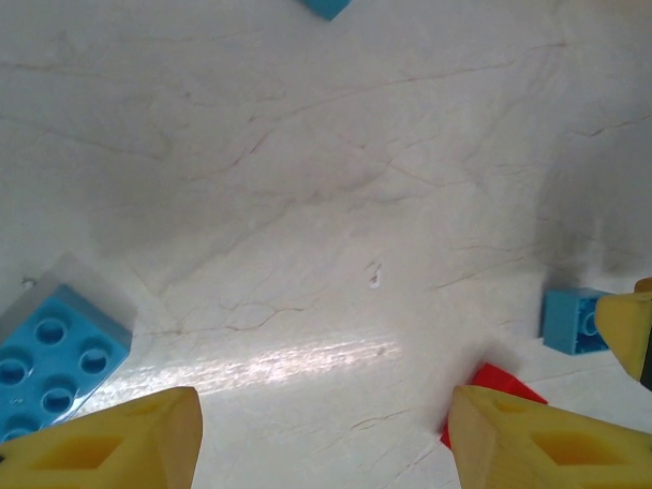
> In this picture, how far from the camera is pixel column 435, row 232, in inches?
8 in
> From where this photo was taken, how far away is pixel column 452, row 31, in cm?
20 cm
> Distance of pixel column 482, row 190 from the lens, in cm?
21 cm
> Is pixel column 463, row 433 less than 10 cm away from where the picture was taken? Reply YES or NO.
YES
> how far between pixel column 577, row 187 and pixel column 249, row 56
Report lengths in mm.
192 mm
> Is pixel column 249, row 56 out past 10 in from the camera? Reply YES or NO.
NO
